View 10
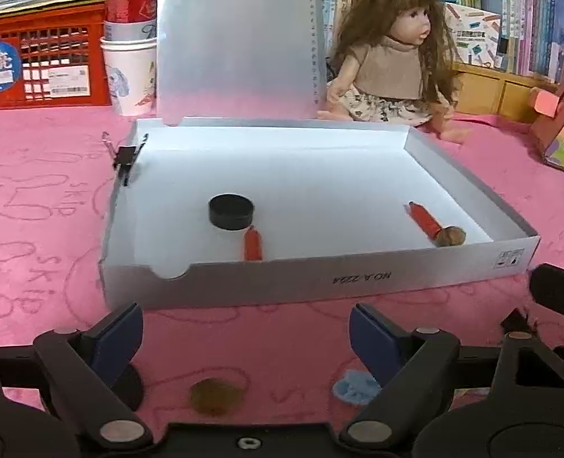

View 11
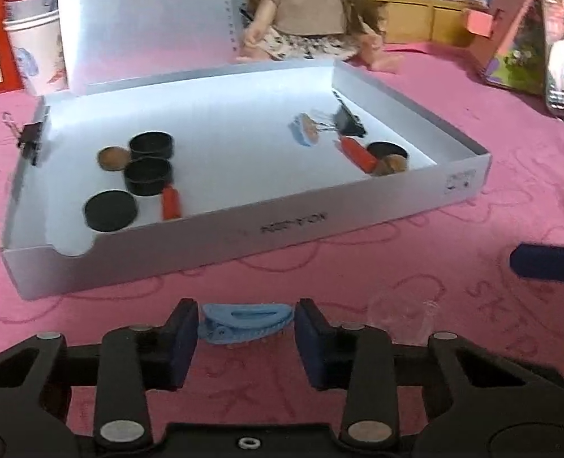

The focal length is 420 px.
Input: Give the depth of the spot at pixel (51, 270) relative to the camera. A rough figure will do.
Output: Somewhere near 18 centimeters.
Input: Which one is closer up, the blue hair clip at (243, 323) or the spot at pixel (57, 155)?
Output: The blue hair clip at (243, 323), it seems.
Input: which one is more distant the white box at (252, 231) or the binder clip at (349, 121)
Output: I'd go with the binder clip.
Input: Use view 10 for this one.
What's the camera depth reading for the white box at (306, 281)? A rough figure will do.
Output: 24 centimeters or so.
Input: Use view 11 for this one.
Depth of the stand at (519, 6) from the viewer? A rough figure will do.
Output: Roughly 44 centimeters.
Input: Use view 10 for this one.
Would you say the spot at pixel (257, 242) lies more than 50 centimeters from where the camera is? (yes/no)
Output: no
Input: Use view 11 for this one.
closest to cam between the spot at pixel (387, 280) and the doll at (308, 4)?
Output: The spot at pixel (387, 280) is in front.
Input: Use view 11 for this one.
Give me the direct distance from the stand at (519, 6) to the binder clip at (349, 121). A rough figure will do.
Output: Estimated: 35 centimeters.
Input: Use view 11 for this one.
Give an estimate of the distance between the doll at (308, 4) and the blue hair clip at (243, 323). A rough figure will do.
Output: About 46 centimeters.
